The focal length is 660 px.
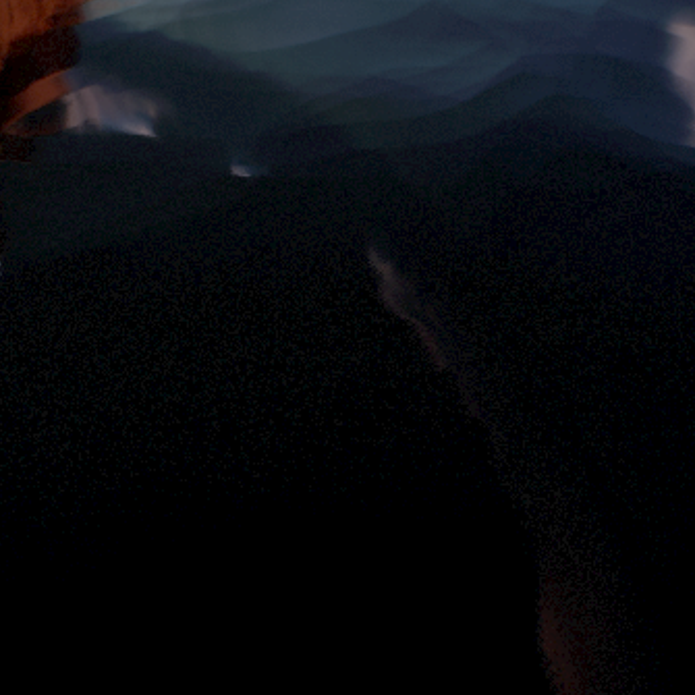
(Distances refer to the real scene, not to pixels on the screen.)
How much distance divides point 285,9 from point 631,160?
10.1 metres

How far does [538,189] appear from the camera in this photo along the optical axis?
39.4ft

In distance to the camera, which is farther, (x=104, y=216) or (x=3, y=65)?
(x=3, y=65)

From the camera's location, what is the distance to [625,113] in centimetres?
1372

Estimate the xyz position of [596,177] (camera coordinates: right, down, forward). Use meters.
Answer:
(4.45, -3.18, 12.28)

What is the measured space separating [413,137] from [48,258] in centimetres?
728

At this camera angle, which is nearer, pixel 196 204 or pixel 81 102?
pixel 196 204

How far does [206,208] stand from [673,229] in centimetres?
787

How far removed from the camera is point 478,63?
1509 cm

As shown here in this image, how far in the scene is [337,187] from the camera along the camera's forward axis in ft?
39.2

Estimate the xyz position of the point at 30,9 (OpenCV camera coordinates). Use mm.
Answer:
(-9008, -9642, 17055)

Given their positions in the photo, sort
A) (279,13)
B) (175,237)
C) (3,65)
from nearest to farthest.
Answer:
1. (175,237)
2. (3,65)
3. (279,13)

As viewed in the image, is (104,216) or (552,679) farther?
(104,216)

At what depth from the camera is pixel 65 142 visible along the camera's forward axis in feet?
41.9

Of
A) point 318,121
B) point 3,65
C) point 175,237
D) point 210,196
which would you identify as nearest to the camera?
point 175,237

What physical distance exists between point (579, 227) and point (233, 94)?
7827 mm

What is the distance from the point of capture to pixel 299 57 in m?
15.3

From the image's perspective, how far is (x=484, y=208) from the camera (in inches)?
458

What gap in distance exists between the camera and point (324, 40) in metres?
15.9

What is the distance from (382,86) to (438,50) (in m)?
2.23

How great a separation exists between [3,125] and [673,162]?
43.9 ft

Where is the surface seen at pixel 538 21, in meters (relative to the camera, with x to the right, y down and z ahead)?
(4.76, -8.31, 16.50)

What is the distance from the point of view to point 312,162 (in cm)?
1244
